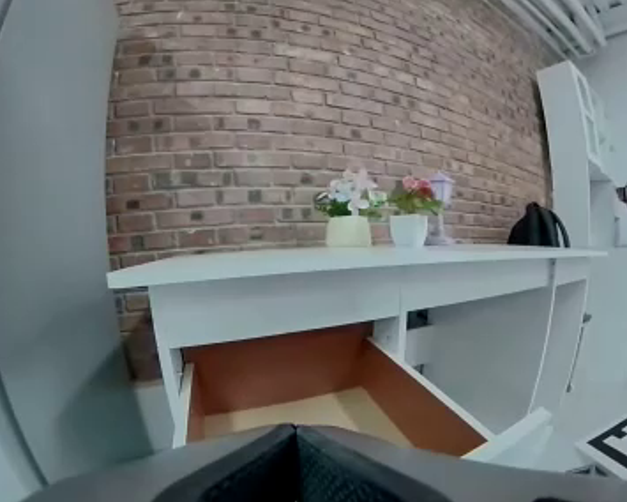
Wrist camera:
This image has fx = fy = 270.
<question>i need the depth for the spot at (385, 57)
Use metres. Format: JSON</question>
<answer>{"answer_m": 1.03}</answer>
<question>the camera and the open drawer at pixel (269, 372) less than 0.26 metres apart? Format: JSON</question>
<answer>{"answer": false}</answer>
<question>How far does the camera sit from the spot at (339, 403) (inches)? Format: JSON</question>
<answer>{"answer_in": 15}</answer>
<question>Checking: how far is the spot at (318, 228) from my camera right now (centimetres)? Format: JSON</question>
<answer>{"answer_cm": 93}</answer>
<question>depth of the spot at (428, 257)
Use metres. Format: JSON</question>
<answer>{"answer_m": 0.31}</answer>
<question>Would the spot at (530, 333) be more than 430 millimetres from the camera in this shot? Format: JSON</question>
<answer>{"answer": true}</answer>
